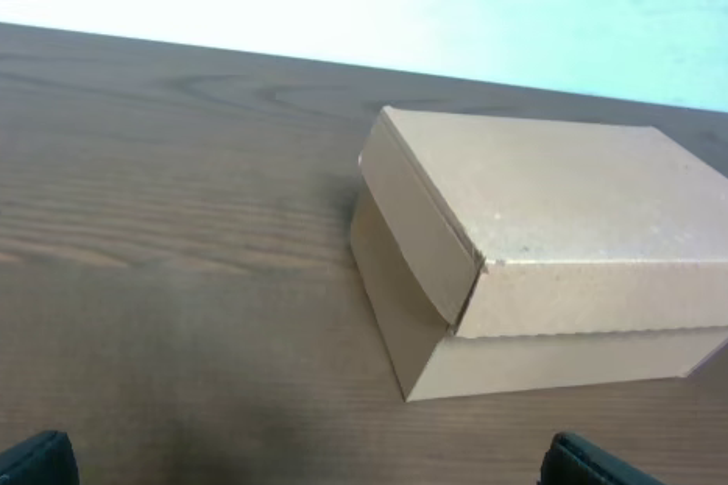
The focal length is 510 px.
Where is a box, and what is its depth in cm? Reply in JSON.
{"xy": [572, 259], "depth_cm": 20.4}
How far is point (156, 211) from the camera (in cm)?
35.0
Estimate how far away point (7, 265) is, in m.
0.296
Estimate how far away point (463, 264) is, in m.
0.206
